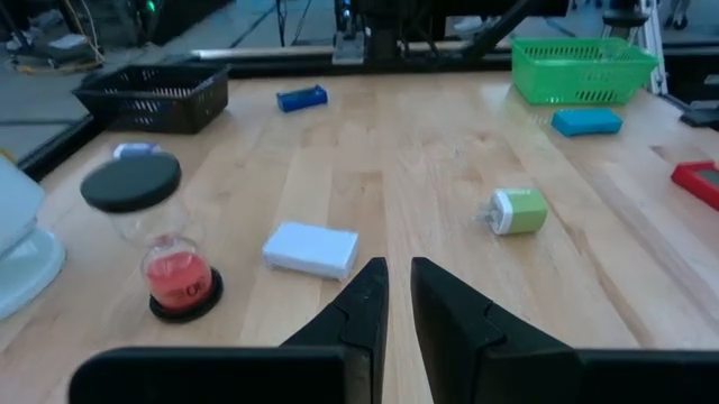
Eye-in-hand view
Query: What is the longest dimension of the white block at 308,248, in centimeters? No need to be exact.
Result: about 6 centimeters
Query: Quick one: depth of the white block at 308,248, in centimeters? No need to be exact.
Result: about 25 centimeters
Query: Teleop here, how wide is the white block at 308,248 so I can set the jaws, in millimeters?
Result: about 35 millimeters
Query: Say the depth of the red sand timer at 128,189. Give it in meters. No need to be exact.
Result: about 0.17 meters
